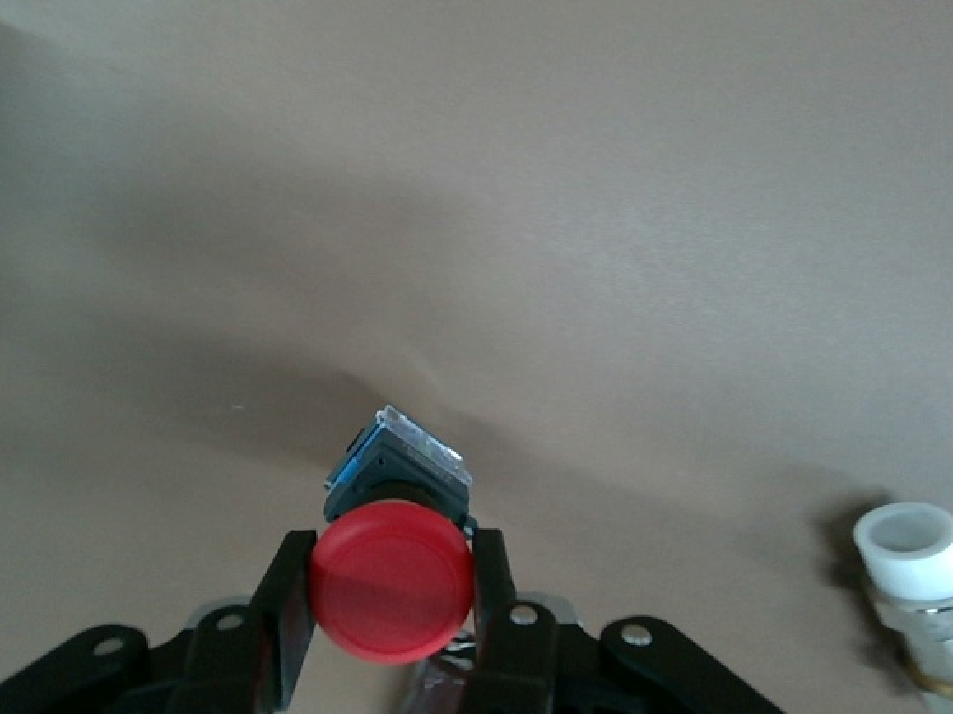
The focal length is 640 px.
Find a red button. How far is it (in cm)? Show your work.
Location: (390, 574)
Endpoints: (390, 500), (390, 662)
Apparent size = 662 - 500 = 162 px
Actual size ≈ 3.6 cm
Depth = focal length * actual size / apparent size = 640 * 3.6 / 162 = 14.2 cm
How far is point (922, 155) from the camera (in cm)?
22.9
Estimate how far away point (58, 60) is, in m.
0.22
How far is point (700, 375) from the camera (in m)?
0.24
